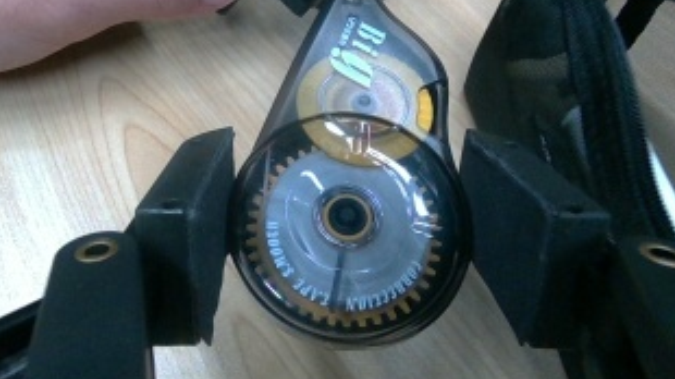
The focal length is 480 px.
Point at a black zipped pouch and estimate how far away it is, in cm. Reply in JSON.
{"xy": [588, 103], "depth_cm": 12.4}
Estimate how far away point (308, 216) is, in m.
0.089
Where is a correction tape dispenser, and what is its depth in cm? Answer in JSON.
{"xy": [351, 201], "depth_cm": 8.9}
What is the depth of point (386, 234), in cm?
8.8
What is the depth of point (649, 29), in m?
0.240
